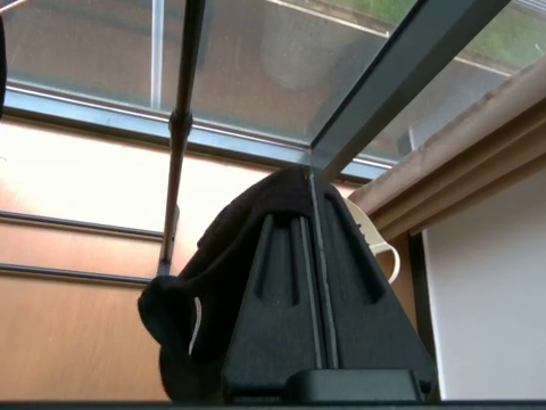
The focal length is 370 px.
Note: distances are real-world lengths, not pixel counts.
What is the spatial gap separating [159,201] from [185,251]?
7.75 inches

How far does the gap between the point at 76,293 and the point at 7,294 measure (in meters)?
0.17

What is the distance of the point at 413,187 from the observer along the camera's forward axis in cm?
115.0

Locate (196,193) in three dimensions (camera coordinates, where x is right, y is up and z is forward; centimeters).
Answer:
(-27.0, 4.3, 131.5)

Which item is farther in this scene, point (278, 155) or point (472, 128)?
point (278, 155)

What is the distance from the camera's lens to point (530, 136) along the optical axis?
874mm

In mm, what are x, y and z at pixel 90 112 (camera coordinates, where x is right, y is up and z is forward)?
(-628, 320, 1279)

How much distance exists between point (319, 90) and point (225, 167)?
43.7cm

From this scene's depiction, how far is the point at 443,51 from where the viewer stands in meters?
0.83

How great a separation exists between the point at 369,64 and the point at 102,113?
91.0cm

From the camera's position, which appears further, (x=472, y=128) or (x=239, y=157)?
(x=239, y=157)

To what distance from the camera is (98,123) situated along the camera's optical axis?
4.169ft

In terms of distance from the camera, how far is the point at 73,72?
1216mm

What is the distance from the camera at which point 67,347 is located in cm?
101.7

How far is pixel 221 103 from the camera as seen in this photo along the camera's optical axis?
4.348ft

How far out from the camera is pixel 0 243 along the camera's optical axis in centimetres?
105.3

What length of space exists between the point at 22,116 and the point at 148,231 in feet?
1.85

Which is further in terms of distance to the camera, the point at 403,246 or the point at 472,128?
the point at 403,246

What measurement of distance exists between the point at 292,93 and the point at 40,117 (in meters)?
0.85

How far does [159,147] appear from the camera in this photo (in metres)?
1.34

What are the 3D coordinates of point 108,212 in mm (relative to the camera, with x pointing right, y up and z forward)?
(-523, -23, 1186)
